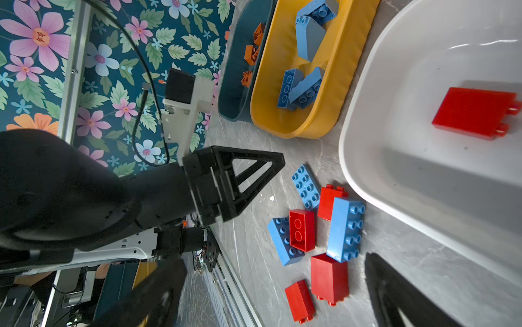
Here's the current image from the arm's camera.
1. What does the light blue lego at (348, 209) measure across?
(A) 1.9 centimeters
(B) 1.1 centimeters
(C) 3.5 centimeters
(C) 3.5 centimeters
